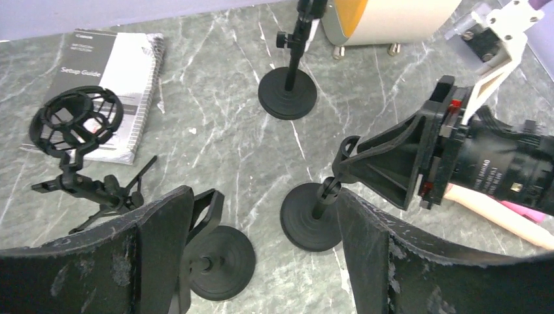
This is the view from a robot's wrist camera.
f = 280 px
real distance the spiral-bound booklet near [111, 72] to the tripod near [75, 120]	27 centimetres.
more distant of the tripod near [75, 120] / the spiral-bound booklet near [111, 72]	The spiral-bound booklet.
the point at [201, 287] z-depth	41 centimetres.
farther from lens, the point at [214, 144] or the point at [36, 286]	The point at [214, 144].
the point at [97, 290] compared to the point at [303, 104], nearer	The point at [97, 290].
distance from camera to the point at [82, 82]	51 centimetres.
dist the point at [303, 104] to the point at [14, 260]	51 centimetres.
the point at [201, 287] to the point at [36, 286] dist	40 centimetres.
